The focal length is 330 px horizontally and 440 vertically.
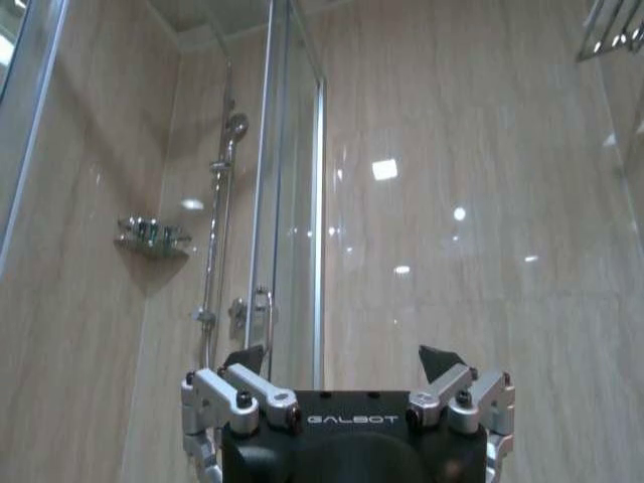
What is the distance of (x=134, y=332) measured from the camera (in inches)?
54.60

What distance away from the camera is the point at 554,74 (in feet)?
3.89

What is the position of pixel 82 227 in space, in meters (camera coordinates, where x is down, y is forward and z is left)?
(-0.047, 1.204, 0.904)

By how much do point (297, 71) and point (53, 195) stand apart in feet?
3.06

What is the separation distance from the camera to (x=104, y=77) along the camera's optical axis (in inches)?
52.57

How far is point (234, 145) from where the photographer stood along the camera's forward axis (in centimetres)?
152.1

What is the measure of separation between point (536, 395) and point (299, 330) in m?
0.74

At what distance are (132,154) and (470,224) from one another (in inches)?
55.90

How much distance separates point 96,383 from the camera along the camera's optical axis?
3.996ft

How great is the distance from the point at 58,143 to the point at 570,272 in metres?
1.76

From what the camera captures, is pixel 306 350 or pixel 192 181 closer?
pixel 306 350

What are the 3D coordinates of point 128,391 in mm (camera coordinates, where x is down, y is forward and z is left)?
(458, 1341, 815)

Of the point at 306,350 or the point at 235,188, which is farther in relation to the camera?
the point at 235,188

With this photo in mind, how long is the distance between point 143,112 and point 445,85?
1348 millimetres

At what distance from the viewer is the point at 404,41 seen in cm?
142.2

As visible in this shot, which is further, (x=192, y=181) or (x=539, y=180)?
(x=192, y=181)

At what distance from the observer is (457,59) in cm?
132.2

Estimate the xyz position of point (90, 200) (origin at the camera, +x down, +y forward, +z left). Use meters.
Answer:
(-0.127, 1.240, 0.899)

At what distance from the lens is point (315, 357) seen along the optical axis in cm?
116.0

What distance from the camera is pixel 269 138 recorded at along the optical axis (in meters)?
0.97

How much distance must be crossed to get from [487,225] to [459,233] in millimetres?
95
